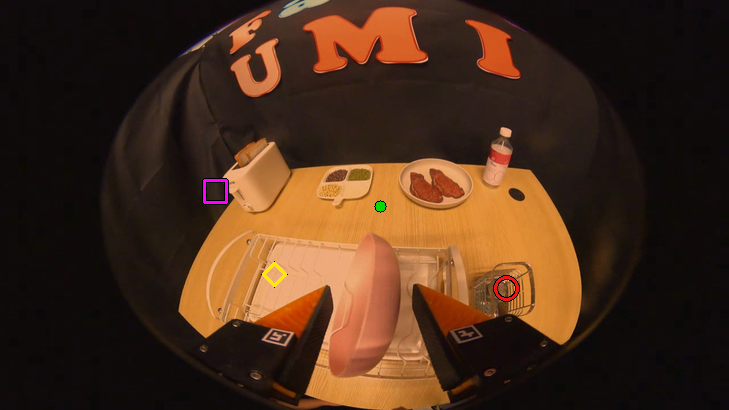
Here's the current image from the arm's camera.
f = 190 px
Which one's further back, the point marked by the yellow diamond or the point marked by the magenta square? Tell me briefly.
the point marked by the magenta square
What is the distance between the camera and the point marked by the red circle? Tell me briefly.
0.229 meters from the camera.
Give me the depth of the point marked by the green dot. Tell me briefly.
The point marked by the green dot sits about 0.460 meters away.
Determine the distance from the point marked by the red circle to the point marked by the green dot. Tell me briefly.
Just about 0.353 meters.
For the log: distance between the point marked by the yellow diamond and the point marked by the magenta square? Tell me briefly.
Around 0.709 meters.
